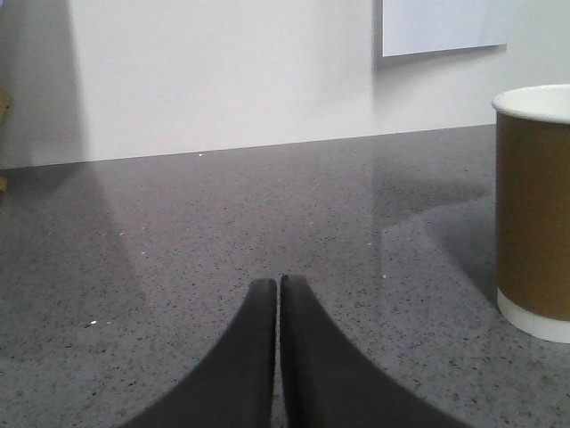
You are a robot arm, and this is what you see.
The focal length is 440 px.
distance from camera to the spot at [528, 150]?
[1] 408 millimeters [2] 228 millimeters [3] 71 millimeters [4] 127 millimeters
2
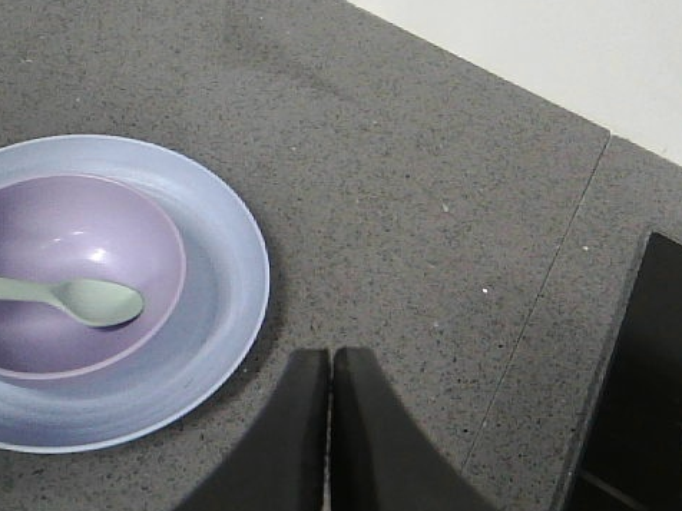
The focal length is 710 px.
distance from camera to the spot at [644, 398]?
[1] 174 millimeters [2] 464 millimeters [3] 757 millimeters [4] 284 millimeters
2
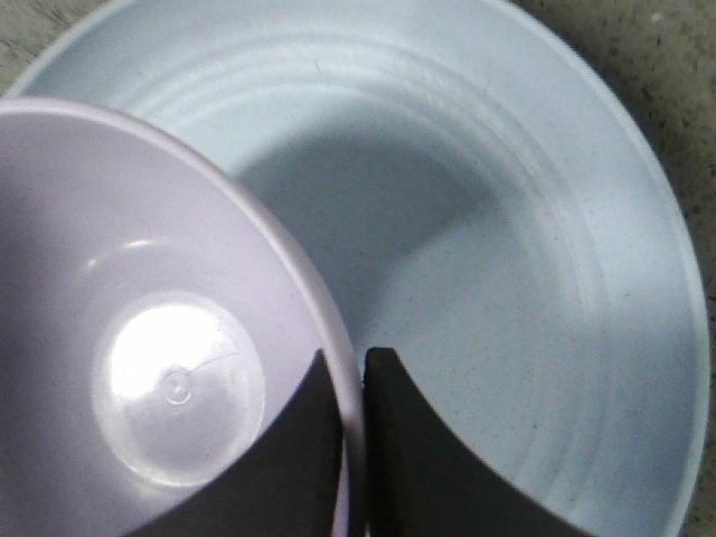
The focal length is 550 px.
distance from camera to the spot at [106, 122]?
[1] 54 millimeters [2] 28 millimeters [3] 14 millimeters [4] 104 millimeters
4
